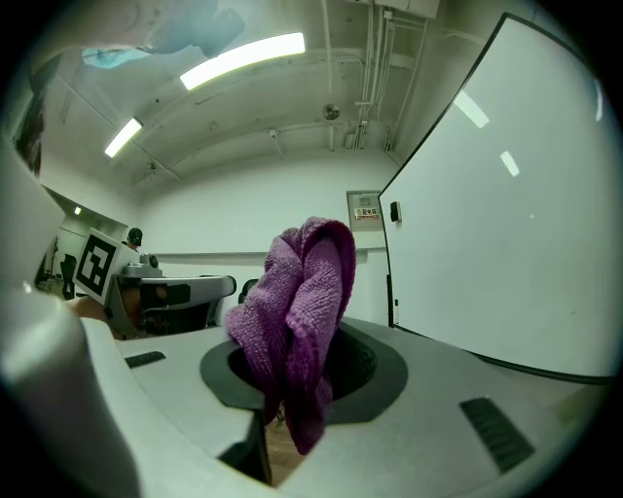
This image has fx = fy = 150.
How much farther from the camera is the spot at pixel (246, 258) than the spot at pixel (392, 292)? Answer: 103 centimeters
I need the actual distance from the spot at pixel (312, 215) to the spot at pixel (403, 152), not the on-screen one. Answer: 154 centimeters
What depth does the camera see the spot at pixel (186, 165) at? Answer: 211 centimeters
Give me the range from the camera to the spot at pixel (403, 152). Answer: 155 centimeters
What is the distance between the camera and the spot at pixel (353, 140)? Answer: 175 centimeters
